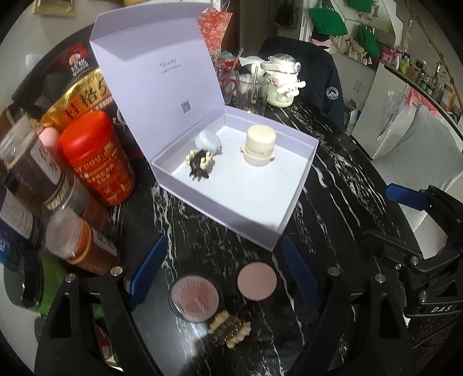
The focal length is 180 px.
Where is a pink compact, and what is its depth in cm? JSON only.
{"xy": [194, 298], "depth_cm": 16.8}
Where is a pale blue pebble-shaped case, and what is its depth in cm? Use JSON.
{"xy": [207, 140], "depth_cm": 31.9}
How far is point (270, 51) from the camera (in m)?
0.670
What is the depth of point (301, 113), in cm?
48.5
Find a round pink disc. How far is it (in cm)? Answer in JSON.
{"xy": [257, 283], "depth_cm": 19.6}
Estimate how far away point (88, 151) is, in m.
0.188
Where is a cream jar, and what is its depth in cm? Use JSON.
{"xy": [260, 145], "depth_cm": 29.5}
